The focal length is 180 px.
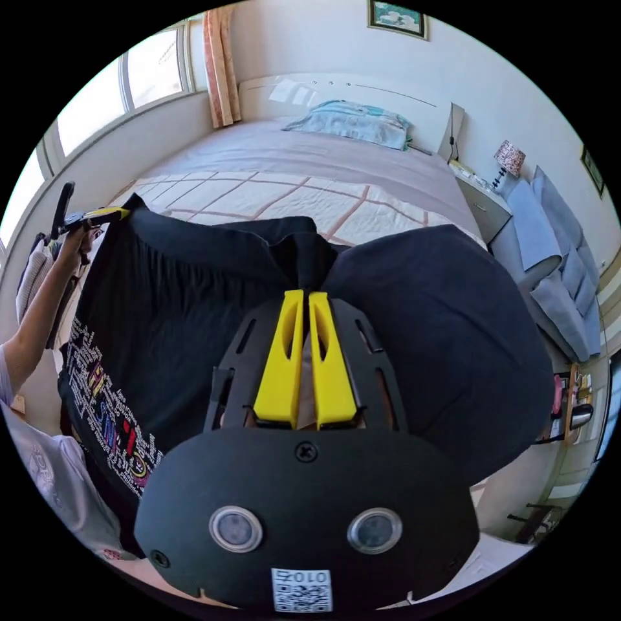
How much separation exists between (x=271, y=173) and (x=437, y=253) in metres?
0.591

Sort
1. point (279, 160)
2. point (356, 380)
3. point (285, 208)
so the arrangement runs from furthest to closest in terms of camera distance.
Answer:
point (279, 160)
point (285, 208)
point (356, 380)

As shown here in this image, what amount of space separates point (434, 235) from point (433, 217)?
1.021 feet

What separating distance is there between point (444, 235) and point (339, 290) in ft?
0.577

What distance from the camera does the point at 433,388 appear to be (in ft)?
0.479

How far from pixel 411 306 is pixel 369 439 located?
0.175 metres

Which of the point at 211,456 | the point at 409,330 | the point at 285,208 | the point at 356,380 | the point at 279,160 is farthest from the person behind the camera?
the point at 279,160

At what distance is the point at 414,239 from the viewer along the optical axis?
0.214 metres

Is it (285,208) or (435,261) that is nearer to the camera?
(435,261)

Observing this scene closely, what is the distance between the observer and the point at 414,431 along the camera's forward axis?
0.135 metres

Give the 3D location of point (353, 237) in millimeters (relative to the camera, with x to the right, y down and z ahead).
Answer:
(89, -164, 349)

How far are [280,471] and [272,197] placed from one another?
53.5 cm

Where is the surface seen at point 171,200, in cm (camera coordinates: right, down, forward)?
(-50.4, -41.8, 45.3)

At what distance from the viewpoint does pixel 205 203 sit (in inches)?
16.67

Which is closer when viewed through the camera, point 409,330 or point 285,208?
point 409,330

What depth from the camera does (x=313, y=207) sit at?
397mm

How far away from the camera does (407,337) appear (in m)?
0.174

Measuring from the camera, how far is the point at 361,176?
49.7 cm

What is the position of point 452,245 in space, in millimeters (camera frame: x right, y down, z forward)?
(194, -97, 191)

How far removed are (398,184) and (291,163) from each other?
0.398 m

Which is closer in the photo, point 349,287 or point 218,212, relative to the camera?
point 349,287

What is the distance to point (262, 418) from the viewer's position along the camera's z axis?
5.9cm

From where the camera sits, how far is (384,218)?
0.379 m
